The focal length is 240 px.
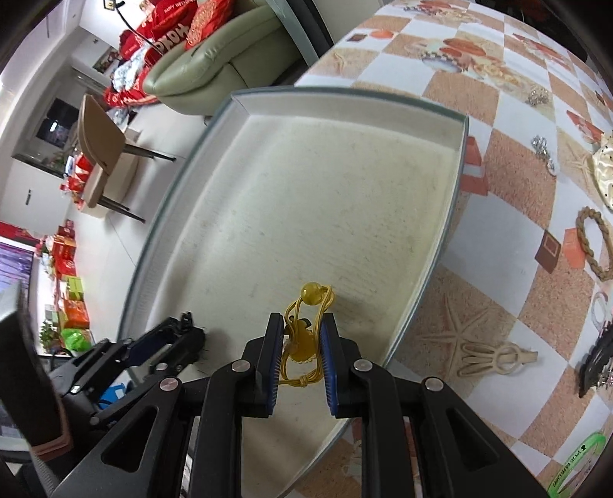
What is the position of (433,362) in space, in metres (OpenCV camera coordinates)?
(0.076, 0.065, 0.114)

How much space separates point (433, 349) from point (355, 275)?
0.066 metres

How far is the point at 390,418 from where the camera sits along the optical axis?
0.050 metres

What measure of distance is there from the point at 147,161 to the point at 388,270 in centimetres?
204.9

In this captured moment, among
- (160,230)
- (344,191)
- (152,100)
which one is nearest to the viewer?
(344,191)

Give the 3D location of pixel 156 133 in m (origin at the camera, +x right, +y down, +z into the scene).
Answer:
(-1.319, -1.056, 1.620)

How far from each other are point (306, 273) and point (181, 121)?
189.2 cm

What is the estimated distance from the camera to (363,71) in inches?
7.33

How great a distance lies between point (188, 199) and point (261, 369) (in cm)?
18.8

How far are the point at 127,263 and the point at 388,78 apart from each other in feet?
5.682

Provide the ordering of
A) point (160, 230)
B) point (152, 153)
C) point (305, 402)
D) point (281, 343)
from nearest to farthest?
point (281, 343), point (305, 402), point (160, 230), point (152, 153)

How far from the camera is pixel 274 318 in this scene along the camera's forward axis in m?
0.108

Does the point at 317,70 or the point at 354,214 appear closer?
the point at 354,214

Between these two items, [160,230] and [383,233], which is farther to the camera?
[160,230]

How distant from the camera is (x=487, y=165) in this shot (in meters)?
0.126

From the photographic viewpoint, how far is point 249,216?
0.593 ft

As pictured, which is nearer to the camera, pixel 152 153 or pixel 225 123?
pixel 225 123

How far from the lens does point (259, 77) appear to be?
780 millimetres

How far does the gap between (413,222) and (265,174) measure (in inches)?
4.75

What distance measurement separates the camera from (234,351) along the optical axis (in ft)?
0.505

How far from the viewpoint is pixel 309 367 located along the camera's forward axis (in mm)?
131

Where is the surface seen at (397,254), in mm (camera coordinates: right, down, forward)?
(54, 3, 134)

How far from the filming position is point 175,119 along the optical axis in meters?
1.510
